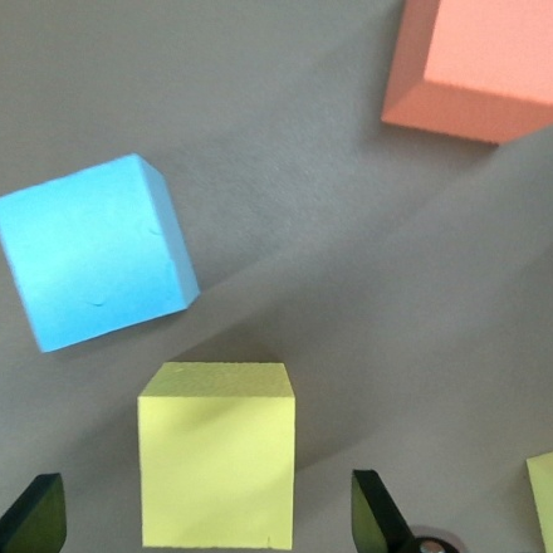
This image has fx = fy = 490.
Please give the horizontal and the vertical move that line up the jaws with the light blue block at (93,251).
left by 1.7 inches, up by 3.0 inches
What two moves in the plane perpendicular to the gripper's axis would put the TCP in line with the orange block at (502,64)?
right by 4.0 inches, up by 5.6 inches
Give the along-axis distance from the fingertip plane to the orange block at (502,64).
~0.8 inches
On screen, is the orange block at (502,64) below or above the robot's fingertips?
above
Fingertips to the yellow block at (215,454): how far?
~1.0 inches
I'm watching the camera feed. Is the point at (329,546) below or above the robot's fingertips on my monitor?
below
